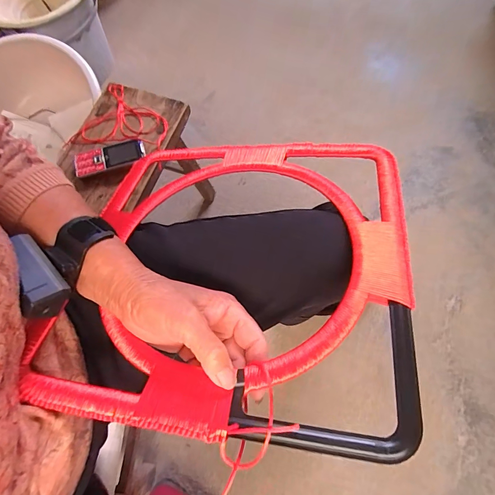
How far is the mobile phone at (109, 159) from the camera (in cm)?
61.1
